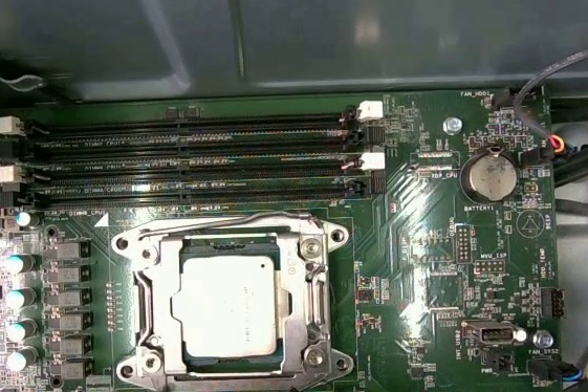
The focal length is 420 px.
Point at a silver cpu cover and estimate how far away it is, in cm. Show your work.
Pixel: (234, 314)
Endpoints: (137, 305), (328, 299)
Span in the image = sqrt((328 - 137)**2 + (305 - 299)**2) = 191 px
Actual span ~ 8.1 cm
Depth = focal length * actual span / span in the image = 420 * 8.1 / 191 = 17.8 cm
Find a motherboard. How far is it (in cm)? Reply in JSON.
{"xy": [143, 267], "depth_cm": 17.7}
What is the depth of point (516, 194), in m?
0.181
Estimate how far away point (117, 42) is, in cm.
14.1
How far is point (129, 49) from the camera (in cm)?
14.6
